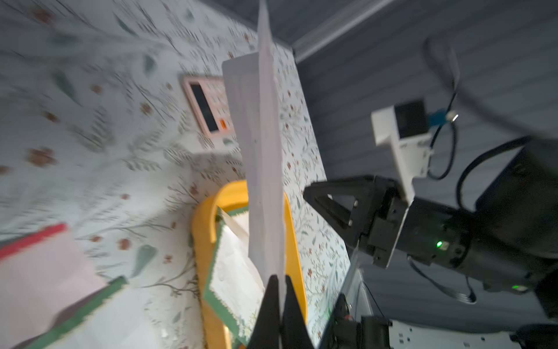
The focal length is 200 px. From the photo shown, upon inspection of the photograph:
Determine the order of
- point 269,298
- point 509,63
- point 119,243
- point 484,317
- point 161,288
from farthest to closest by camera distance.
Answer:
1. point 484,317
2. point 509,63
3. point 161,288
4. point 119,243
5. point 269,298

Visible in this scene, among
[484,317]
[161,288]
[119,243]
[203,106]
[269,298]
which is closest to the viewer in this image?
[269,298]

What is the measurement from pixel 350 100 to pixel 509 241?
580 millimetres

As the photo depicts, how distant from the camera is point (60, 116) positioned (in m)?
0.184

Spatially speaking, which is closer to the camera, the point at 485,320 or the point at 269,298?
the point at 269,298

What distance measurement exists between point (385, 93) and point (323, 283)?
21.66 inches

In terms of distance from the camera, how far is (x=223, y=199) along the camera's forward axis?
1.000 ft

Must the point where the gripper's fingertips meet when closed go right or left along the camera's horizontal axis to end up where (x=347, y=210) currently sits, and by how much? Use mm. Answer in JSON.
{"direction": "right", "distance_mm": 83}

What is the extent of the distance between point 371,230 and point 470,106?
564 mm

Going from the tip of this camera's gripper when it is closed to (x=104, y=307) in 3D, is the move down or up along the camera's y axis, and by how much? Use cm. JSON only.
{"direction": "down", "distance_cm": 6.4}

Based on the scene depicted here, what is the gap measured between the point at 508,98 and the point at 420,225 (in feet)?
1.794

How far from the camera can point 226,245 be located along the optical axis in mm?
238

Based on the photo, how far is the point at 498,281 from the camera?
0.553ft

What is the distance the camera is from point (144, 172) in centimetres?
23.1

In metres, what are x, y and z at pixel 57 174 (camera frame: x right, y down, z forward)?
(-0.199, 0.000, 0.176)

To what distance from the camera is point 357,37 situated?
24.04 inches

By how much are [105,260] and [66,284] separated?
1.12 inches

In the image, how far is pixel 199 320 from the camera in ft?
0.820

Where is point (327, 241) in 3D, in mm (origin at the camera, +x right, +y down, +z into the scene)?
(148, 187, 584)

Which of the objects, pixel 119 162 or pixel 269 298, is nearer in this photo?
pixel 269 298

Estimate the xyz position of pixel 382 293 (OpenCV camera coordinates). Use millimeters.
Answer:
(396, 424, 744)

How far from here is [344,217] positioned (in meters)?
0.227

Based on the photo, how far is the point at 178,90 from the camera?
0.942 ft

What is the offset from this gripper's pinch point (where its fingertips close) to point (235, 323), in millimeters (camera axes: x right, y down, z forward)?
(-49, 108, 127)

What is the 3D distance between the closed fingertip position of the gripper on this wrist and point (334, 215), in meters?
0.148

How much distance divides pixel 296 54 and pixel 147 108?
0.603m

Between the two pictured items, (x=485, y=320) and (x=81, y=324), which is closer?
(x=81, y=324)
